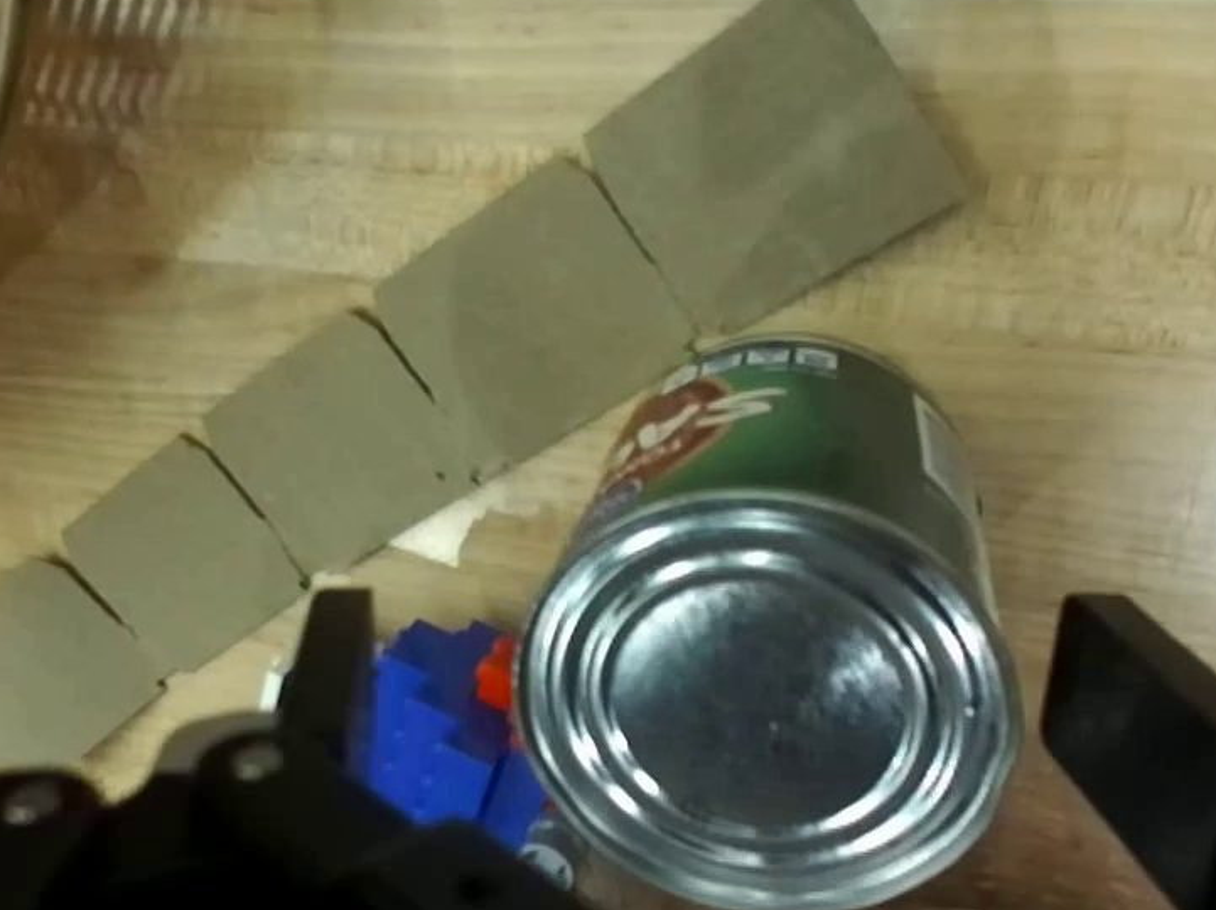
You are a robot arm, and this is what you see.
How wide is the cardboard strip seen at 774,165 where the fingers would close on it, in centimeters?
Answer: 4.9
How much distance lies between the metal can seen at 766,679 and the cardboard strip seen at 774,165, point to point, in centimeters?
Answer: 9.1
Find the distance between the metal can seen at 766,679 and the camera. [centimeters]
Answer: 15.6
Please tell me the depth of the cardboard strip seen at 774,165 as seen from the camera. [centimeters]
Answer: 20.2
